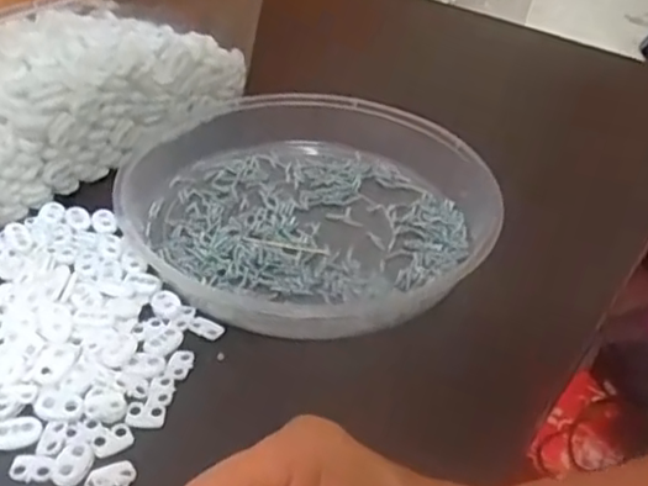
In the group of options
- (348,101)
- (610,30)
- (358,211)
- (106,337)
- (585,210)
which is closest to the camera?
(106,337)

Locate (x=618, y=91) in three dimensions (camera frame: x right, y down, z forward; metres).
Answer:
(0.302, -0.155, 0.776)

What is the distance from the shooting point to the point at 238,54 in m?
0.593

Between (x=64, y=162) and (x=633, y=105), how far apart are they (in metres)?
0.571

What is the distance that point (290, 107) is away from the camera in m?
0.573

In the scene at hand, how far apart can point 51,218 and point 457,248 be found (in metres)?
0.257

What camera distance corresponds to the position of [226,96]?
0.598m

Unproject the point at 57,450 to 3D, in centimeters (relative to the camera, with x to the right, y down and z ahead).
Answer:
(-12.0, 9.4, 34.4)

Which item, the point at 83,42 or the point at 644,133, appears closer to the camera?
the point at 83,42

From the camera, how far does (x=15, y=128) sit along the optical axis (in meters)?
0.447

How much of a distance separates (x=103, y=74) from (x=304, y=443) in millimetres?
310

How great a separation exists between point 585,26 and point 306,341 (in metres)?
0.922

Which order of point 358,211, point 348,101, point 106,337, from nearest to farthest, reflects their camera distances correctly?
point 106,337 < point 358,211 < point 348,101

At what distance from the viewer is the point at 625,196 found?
2.807ft

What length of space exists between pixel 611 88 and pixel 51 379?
2.077 feet

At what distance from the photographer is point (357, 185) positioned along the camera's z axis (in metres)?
0.535

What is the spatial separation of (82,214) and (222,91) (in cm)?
17.0

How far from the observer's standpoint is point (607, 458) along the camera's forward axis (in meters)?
0.762

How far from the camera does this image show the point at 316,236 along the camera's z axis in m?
0.481

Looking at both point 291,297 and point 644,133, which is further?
point 644,133

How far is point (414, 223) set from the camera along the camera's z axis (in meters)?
0.501

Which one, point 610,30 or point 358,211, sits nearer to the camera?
point 358,211

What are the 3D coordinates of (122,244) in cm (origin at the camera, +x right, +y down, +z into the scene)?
(-12.2, 0.1, 45.9)
